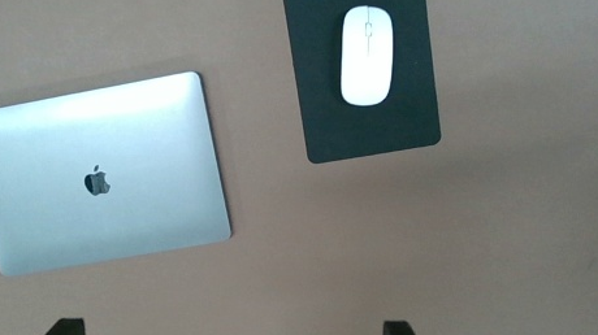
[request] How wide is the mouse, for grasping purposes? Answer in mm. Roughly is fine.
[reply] Roughly 57 mm
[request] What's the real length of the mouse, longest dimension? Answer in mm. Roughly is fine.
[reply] Roughly 112 mm
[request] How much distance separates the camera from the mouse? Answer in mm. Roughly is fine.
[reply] Roughly 569 mm
